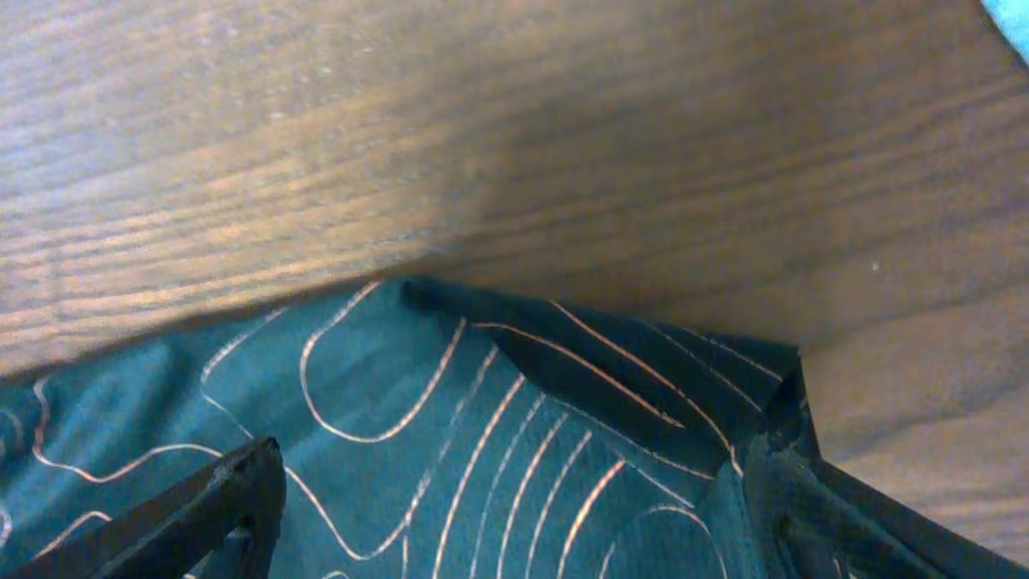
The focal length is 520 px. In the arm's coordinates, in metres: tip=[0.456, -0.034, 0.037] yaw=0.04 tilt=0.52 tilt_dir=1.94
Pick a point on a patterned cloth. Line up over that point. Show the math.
Patterned cloth: pixel (523, 436)
Spot straight below the gripper: (540, 428)
Error right in the picture ≈ -0.004 m
Error up in the picture ≈ -0.003 m
Picture right, in the arm's axes = (cos(yaw), sin(yaw)) = (cos(0.04), sin(0.04)) = (0.999, 0.040)
Picture up, in the arm's axes = (-sin(yaw), cos(yaw)) = (-0.040, 0.999)
Move = error right * picture right + error up * picture up = -0.004 * (0.999, 0.040) + (-0.003) * (-0.040, 0.999) = (-0.004, -0.003) m
Goal = tip + move = (0.456, -0.034) + (-0.004, -0.003) = (0.452, -0.037) m
Distance to move = sqrt((-0.004)^2 + (-0.003)^2) = 0.005 m
Lined up already (within 0.02 m)? 0.005 < 0.02, so yes
